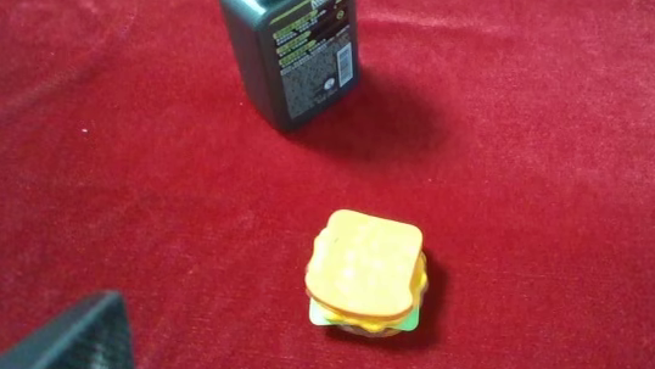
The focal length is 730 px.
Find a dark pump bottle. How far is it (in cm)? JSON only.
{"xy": [287, 1], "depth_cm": 34.9}
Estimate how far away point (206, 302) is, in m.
0.38
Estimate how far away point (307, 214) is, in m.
0.40
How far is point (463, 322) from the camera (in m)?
0.37
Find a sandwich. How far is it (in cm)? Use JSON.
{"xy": [367, 279], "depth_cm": 34.9}
